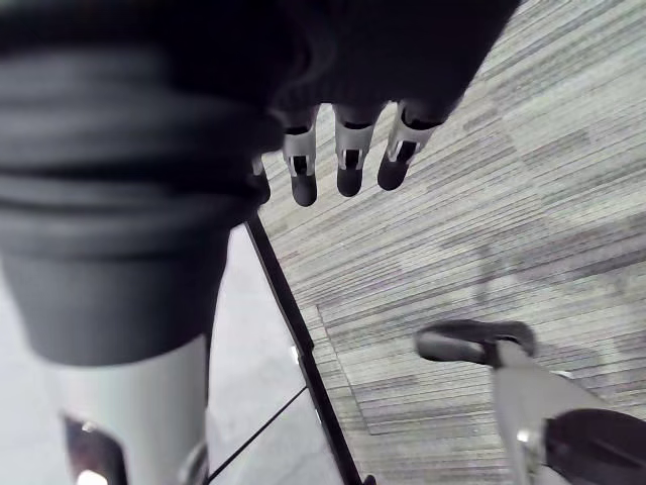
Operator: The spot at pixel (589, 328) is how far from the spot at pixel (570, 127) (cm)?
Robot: approximately 32.9 cm
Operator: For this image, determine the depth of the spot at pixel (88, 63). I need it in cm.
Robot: approximately 4.3 cm
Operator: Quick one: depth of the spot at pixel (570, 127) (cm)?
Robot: approximately 48.9 cm
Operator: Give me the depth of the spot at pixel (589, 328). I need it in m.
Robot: approximately 0.500 m
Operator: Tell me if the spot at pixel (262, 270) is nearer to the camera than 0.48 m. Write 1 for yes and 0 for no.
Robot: 0
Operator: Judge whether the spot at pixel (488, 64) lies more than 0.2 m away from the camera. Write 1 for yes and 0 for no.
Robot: 1
